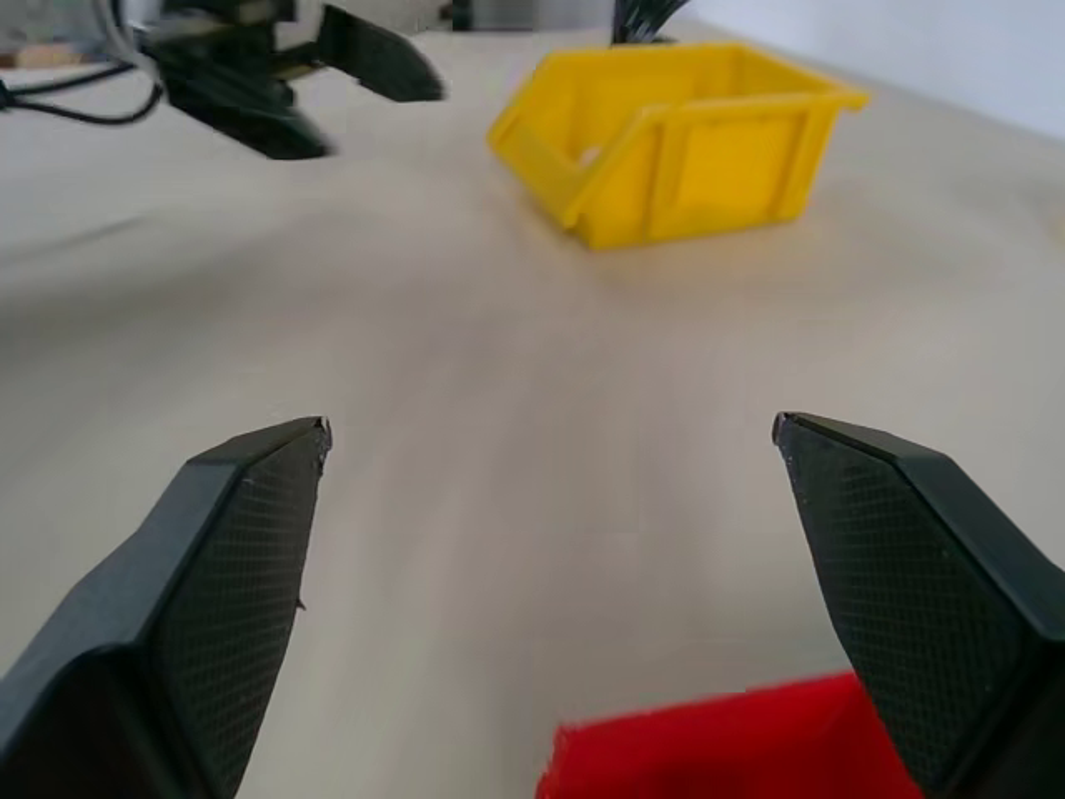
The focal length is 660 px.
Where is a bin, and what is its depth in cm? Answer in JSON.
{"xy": [681, 133], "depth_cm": 32.9}
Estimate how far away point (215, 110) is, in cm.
26.8
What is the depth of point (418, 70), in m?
0.33
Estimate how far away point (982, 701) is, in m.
0.06
